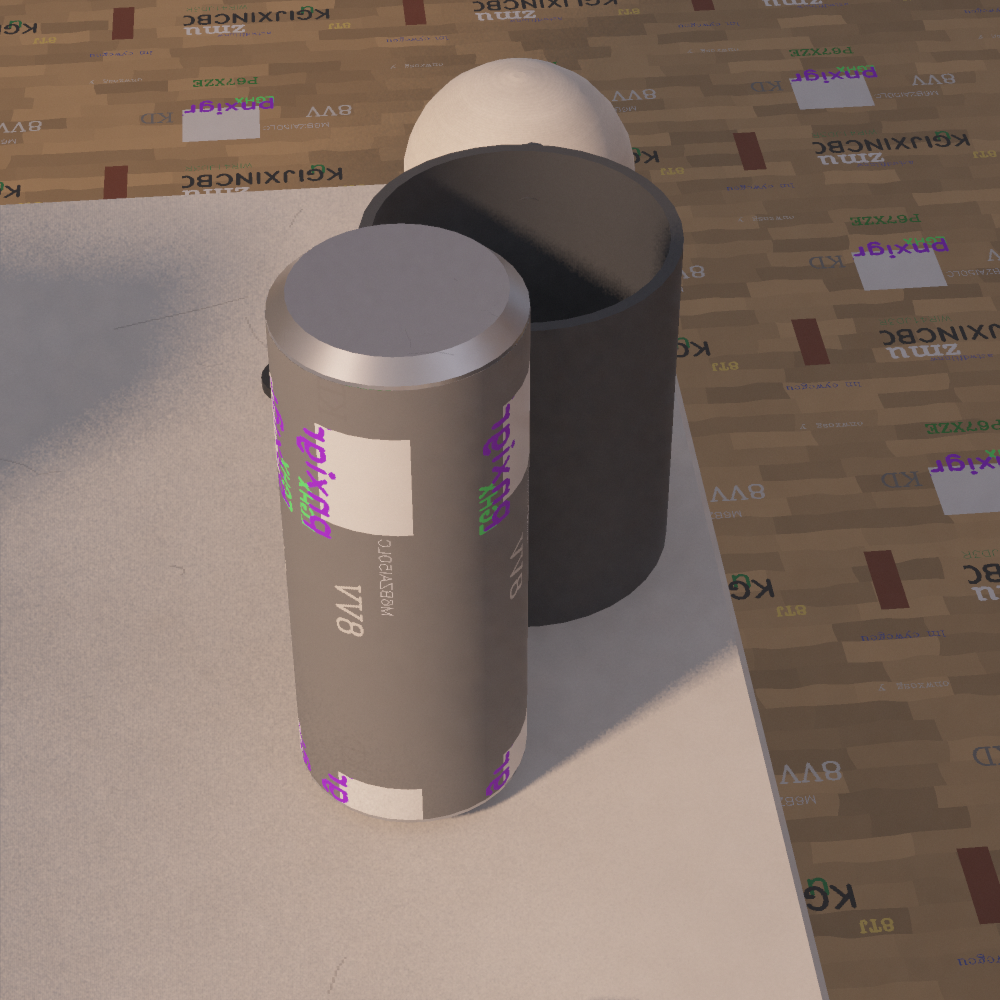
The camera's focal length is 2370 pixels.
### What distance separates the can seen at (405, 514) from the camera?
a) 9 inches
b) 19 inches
b) 19 inches

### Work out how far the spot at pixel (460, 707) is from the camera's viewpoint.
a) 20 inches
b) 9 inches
a) 20 inches

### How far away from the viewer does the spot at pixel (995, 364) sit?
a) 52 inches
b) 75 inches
b) 75 inches

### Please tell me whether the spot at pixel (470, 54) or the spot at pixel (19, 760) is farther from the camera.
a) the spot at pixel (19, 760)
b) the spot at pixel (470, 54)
b) the spot at pixel (470, 54)

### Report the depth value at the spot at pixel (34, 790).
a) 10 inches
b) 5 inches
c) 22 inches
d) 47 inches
c) 22 inches

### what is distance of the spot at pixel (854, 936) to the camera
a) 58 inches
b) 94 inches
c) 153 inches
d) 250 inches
a) 58 inches

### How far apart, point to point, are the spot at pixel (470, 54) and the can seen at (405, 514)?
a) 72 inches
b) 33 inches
a) 72 inches

